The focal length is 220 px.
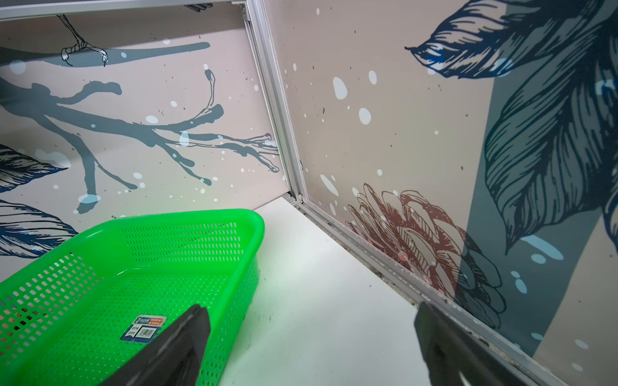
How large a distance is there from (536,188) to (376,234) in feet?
0.814

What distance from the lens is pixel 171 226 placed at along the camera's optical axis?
1.267 ft

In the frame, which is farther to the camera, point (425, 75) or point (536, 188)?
point (425, 75)

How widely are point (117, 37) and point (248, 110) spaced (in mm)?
254

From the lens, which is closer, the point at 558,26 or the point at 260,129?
the point at 558,26

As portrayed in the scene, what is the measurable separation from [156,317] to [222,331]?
170 millimetres

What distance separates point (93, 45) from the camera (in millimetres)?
369

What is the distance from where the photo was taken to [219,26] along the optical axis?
453 millimetres

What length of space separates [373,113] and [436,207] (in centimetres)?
14.7

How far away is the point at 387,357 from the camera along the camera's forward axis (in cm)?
23.5

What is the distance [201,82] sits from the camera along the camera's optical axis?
47.2 cm

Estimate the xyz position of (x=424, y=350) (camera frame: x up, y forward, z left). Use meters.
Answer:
(-0.062, 0.090, -0.047)

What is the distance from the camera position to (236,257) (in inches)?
14.95

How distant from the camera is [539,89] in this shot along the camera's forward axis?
16.6cm

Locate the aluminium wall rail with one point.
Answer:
[368, 255]

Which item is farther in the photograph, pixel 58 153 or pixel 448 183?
pixel 58 153

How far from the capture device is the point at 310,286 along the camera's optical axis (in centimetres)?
32.8

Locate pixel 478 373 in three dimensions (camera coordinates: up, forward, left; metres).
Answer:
(-0.050, 0.063, -0.049)
